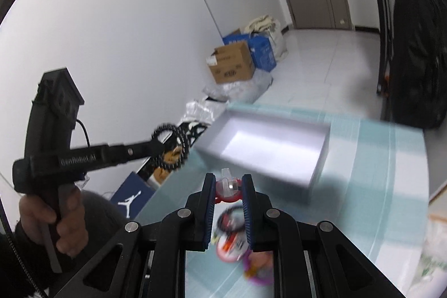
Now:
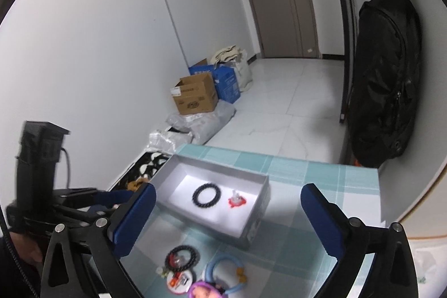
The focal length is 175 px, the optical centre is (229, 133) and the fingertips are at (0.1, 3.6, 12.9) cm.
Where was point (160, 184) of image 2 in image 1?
[211, 140]
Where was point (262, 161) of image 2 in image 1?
[315, 117]
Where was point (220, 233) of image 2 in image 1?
[284, 183]
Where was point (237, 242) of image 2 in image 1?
[302, 193]
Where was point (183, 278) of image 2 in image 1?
[238, 241]
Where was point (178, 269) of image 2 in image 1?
[233, 231]
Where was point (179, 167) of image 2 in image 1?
[230, 122]
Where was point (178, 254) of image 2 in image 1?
[232, 214]
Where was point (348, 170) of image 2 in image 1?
[397, 129]
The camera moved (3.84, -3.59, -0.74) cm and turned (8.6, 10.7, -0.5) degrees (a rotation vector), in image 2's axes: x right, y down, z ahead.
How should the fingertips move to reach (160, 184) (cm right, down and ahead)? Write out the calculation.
Match in image 1: (211, 140)
Lens distortion: too large to triangulate
Depth ≈ 28.5 cm
Right of the camera ≈ -12.1 cm
Down from the camera ≈ 9.1 cm
Offset = (right, down, depth) - fingertips = (-12.1, 9.1, 28.5) - (0.1, 3.6, 12.9) = (-12.2, 5.5, 15.6) cm
Is that point where the fingertips would close? no
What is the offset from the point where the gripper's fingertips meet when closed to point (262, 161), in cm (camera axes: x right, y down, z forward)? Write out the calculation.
Match in image 1: (315, 117)
Lens distortion: too large to triangulate
Depth ≈ 33.2 cm
Right of the camera ≈ 6.5 cm
Down from the camera ≈ 5.5 cm
Offset = (right, down, depth) - fingertips = (6.5, 5.5, 33.2) - (0.1, 3.6, 12.9) = (6.4, 1.9, 20.3) cm
Is that point where the fingertips would close? no
